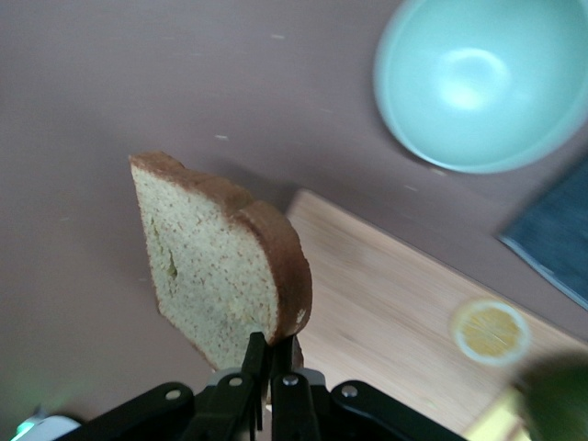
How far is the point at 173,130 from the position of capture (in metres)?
0.373

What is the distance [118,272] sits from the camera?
0.434 meters

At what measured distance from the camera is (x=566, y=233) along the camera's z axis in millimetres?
280

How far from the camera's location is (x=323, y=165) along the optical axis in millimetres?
333

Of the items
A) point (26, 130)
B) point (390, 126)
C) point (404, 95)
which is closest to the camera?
point (404, 95)

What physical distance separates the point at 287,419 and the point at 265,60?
1.029 ft

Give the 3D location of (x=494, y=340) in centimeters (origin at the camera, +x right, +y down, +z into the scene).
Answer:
(17.3, 10.3, 30.6)

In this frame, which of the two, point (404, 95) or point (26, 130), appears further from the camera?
point (26, 130)

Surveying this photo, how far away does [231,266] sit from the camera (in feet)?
0.522

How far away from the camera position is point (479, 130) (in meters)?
0.276

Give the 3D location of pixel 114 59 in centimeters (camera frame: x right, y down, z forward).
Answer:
(-19.5, -17.5, 37.8)

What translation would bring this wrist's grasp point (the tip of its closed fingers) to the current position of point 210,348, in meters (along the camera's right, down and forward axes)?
(-0.036, 0.010, 0.031)

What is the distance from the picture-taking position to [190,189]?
17.3cm

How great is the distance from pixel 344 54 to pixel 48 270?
457 millimetres

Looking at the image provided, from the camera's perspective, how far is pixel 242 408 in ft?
0.333

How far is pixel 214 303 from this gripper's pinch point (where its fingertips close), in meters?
0.039

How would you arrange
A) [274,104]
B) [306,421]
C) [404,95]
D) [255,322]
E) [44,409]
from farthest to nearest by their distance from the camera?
[44,409] > [274,104] > [404,95] > [255,322] > [306,421]

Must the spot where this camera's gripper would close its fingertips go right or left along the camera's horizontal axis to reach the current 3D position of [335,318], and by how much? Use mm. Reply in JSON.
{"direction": "right", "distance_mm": 50}

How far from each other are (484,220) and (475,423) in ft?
0.625

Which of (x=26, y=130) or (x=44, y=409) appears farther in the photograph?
(x=44, y=409)

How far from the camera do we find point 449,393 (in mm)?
329

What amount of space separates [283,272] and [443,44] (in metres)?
0.237

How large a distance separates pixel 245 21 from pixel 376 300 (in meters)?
0.288

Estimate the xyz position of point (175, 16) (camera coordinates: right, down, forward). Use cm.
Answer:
(-11.8, -20.3, 34.8)

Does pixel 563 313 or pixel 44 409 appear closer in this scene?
pixel 563 313

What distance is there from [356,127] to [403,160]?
0.167ft

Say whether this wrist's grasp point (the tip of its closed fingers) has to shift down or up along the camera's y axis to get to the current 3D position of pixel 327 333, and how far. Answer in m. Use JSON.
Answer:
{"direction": "down", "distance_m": 0.053}
